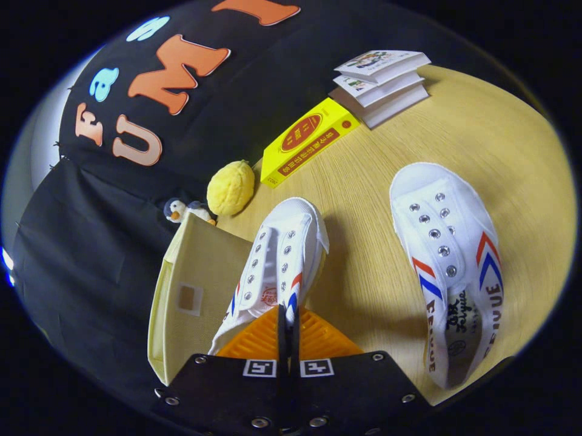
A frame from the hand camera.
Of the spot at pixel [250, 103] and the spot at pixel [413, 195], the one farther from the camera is the spot at pixel [250, 103].
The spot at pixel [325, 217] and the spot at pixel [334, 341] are 22 cm apart.
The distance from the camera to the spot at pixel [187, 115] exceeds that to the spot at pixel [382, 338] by 42 cm.
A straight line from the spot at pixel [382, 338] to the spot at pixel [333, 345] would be 10 cm long.
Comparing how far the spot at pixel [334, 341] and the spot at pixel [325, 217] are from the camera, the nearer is the spot at pixel [334, 341].
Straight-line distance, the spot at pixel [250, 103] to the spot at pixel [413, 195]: 62 cm.
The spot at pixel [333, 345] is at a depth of 8 cm.
